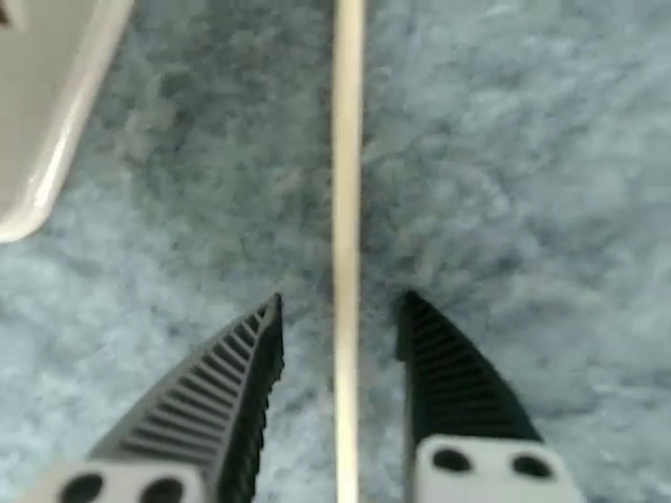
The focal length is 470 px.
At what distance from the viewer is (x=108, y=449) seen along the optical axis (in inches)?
3.22

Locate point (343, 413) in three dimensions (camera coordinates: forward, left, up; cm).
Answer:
(12.8, -0.2, -4.3)

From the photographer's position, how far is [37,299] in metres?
0.123

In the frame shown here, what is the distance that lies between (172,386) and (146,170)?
0.049 meters

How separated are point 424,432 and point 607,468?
0.080 metres

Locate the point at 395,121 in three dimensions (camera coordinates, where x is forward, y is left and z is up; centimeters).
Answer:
(9.8, -1.3, 2.8)

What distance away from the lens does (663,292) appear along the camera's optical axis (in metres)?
0.110

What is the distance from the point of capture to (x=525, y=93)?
0.312 feet

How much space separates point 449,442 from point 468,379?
2.1cm

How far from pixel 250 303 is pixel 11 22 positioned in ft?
0.254

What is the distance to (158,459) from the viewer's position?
0.080 metres

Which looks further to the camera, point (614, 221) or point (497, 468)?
point (614, 221)

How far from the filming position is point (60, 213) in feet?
0.372

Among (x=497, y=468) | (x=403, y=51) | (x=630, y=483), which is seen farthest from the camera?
(x=630, y=483)

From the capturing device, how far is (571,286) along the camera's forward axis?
112 millimetres

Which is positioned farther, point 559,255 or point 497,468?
point 559,255

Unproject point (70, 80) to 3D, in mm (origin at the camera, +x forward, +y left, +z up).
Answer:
(102, 57, 38)

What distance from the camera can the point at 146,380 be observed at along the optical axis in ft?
0.431

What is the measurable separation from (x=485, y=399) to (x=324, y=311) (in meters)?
0.046

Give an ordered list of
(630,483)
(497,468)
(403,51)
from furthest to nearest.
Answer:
(630,483) → (403,51) → (497,468)

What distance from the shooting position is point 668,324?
11.3cm
